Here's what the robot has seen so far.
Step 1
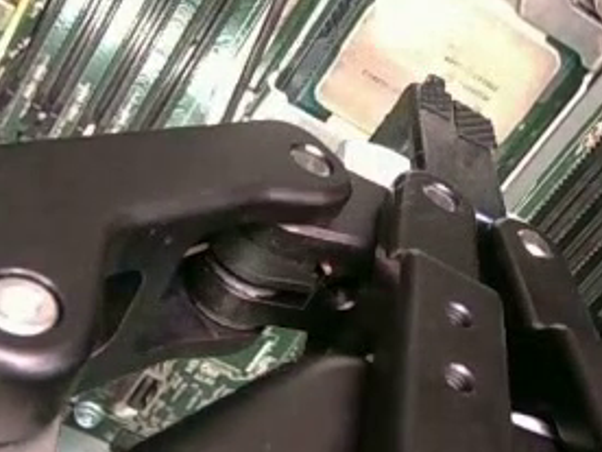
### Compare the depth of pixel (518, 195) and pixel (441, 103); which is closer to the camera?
Pixel (441, 103)

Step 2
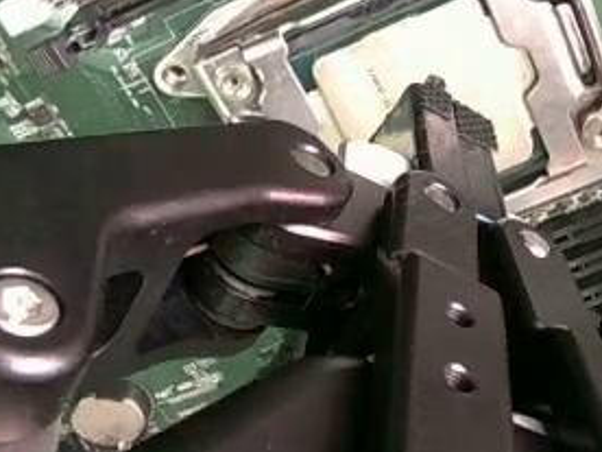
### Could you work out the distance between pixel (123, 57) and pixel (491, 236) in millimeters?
99 mm

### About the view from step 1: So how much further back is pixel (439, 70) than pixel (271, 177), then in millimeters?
73 mm

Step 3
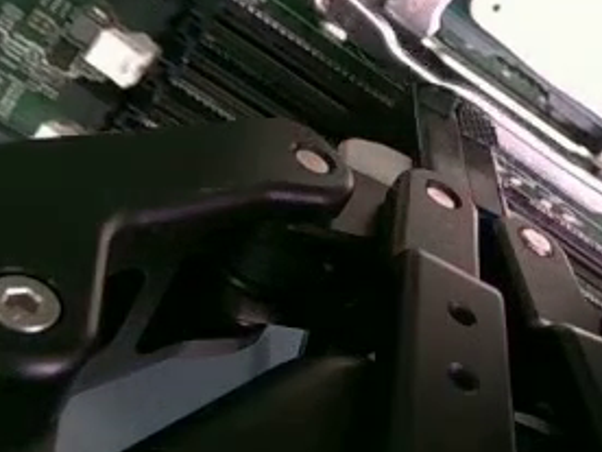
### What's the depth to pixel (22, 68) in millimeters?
158 mm

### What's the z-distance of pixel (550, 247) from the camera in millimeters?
128 mm

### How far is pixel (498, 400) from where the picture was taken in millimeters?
84 mm

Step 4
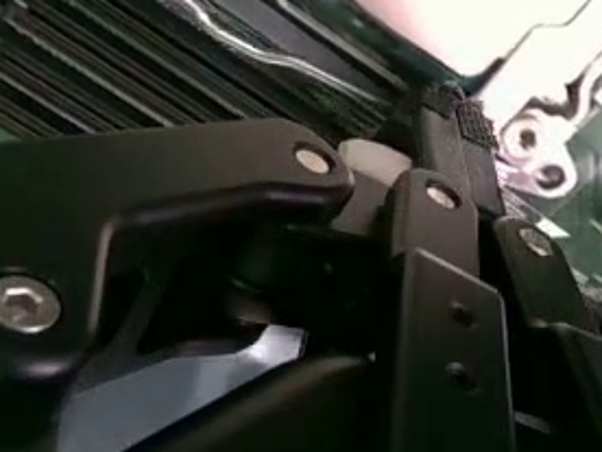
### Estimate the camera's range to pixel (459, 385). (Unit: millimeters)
85 mm

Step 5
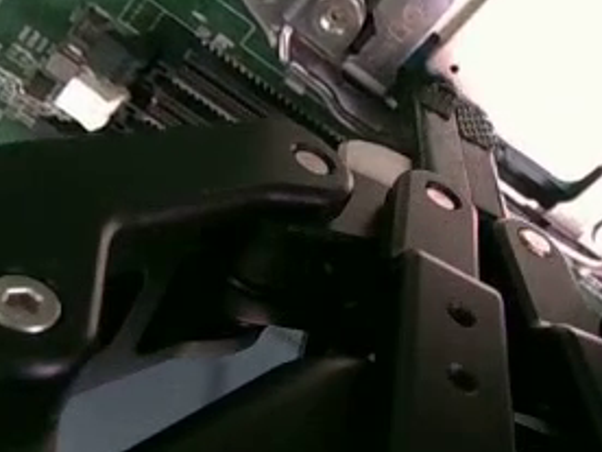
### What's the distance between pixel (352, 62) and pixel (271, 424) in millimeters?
81 mm

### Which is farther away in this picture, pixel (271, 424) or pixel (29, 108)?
Pixel (29, 108)

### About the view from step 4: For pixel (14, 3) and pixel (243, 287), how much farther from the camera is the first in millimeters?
34 mm

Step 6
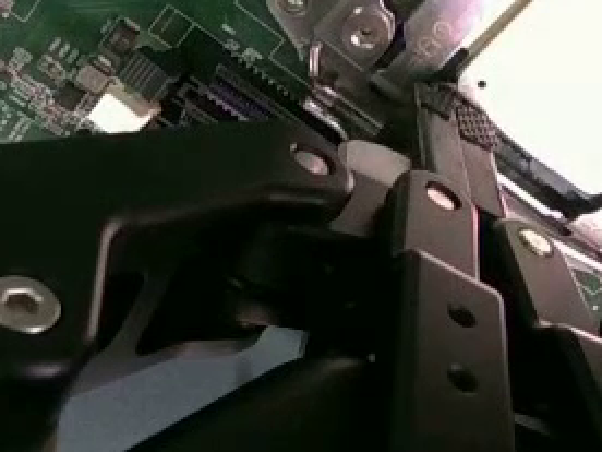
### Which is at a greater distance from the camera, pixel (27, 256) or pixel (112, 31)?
Pixel (112, 31)

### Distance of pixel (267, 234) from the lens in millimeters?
109 mm

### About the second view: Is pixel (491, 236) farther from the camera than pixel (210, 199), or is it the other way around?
Pixel (491, 236)

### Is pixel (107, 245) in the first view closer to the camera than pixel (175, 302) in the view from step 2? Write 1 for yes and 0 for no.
1

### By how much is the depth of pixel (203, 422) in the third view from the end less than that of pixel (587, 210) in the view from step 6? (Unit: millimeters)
82 mm

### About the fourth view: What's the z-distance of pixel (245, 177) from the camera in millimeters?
105 mm

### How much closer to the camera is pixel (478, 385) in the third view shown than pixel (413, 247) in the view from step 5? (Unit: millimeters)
21 mm

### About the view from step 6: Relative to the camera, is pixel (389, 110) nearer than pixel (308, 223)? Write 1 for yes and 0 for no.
0

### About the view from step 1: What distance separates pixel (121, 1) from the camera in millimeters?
180 mm

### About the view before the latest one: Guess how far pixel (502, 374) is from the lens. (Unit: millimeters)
88 mm

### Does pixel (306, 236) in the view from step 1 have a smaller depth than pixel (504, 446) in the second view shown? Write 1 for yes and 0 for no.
0

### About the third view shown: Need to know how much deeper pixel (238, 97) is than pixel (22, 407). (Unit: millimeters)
82 mm

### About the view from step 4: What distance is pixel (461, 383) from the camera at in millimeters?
85 mm

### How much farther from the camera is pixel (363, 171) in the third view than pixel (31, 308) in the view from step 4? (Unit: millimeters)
54 mm

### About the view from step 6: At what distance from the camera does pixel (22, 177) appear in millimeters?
90 mm

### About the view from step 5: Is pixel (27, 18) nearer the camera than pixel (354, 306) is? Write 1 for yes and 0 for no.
0

